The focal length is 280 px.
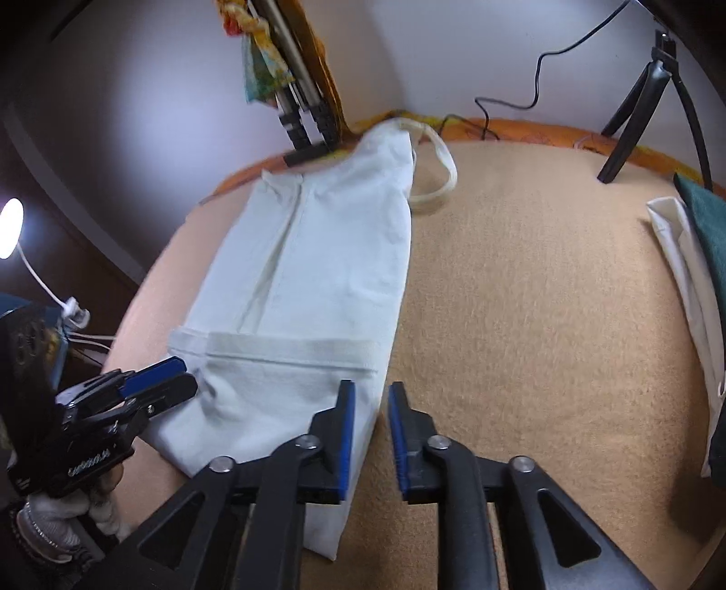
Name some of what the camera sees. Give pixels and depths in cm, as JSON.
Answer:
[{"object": "loose strap", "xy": [452, 174], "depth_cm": 19.1}]

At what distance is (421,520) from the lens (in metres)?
0.10

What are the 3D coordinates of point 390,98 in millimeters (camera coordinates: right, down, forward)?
(35, -298, 301)

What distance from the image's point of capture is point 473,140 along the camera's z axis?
24.7 centimetres

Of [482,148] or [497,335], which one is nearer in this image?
[497,335]

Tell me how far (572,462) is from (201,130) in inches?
27.29

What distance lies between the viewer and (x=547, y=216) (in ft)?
0.55

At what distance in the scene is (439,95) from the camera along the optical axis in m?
0.28

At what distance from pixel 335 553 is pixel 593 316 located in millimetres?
191

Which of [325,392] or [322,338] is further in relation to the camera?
[322,338]

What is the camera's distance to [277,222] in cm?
25.5

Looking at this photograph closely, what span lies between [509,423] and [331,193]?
0.716 ft

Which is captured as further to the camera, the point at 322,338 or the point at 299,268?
the point at 299,268

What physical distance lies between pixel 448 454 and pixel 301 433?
0.09 metres

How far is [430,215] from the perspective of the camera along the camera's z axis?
0.20 meters

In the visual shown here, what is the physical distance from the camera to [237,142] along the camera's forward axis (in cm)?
42.4

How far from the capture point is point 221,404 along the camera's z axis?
157 mm

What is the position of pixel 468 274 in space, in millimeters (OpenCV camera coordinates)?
(64, -25, 165)
